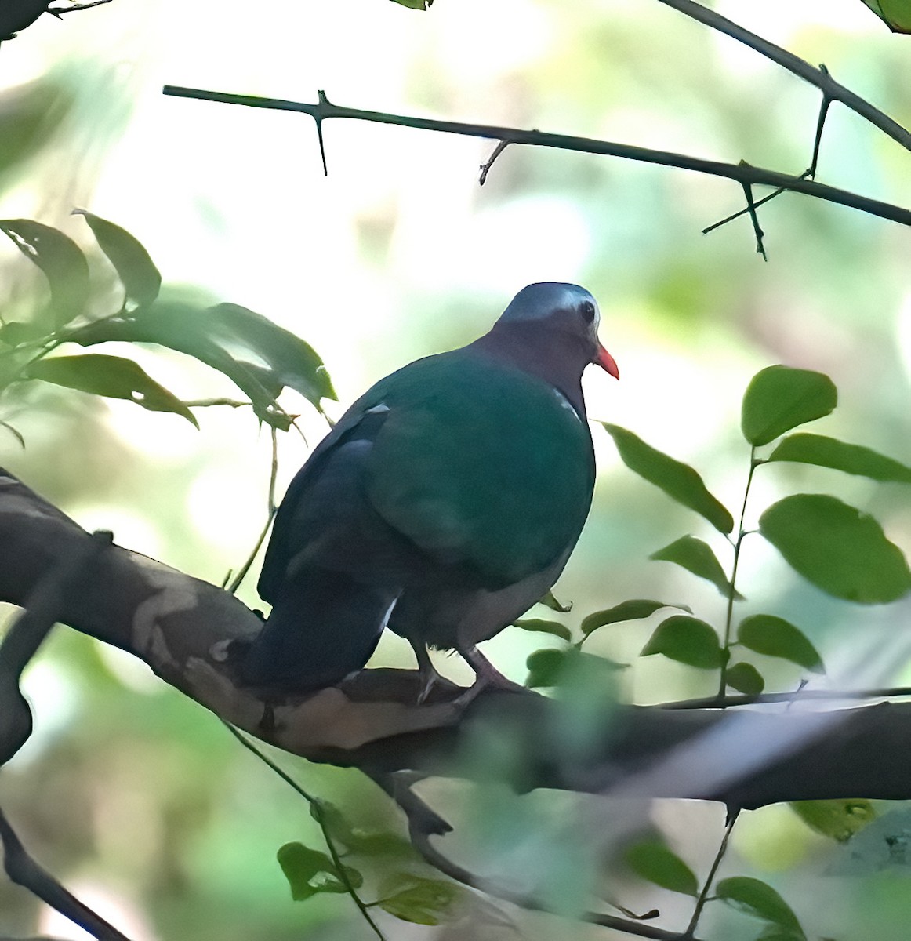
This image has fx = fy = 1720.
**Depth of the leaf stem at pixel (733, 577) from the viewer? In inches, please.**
24.7 in

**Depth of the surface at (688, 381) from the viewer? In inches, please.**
25.4 in

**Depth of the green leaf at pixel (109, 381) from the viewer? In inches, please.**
24.9 in

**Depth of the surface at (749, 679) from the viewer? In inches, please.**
24.3 in

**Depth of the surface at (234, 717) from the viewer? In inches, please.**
23.8 in

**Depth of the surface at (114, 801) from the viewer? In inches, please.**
24.9 in

